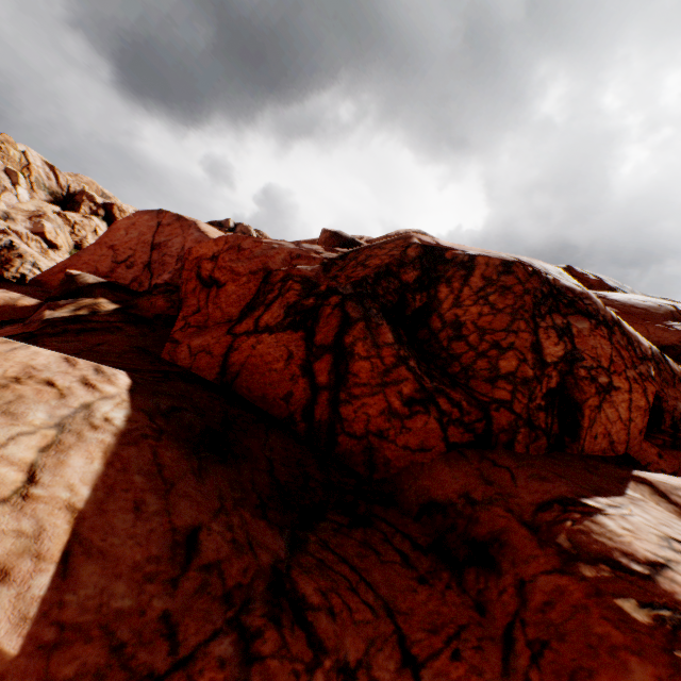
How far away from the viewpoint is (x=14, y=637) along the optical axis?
337 centimetres

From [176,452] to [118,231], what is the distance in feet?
103

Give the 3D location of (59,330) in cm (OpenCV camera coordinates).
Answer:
(-1011, -36, 1223)

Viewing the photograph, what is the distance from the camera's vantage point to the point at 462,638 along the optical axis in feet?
18.7

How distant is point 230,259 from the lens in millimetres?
13367

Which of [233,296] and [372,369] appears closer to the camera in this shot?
[372,369]

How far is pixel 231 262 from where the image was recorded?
13.3 m

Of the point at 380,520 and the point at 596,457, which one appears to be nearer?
the point at 380,520

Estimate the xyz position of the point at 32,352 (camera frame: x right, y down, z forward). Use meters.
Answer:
(-5.24, 0.21, 5.79)

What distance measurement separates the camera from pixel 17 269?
28562 mm

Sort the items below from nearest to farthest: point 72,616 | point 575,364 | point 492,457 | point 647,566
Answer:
point 72,616, point 647,566, point 492,457, point 575,364

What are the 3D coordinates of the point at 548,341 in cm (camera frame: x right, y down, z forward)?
(590, 2, 966)

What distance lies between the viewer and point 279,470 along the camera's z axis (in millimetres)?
7488

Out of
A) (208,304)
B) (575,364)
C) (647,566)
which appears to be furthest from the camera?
(208,304)

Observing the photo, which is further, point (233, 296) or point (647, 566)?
point (233, 296)

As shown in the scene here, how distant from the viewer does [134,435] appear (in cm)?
548

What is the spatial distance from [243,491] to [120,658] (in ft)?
8.39

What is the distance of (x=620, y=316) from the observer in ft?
60.8

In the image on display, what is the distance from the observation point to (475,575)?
6629 mm

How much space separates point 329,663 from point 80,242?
58701 mm

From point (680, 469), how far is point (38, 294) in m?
31.8

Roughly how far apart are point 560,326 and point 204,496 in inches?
396

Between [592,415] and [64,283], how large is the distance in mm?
22421
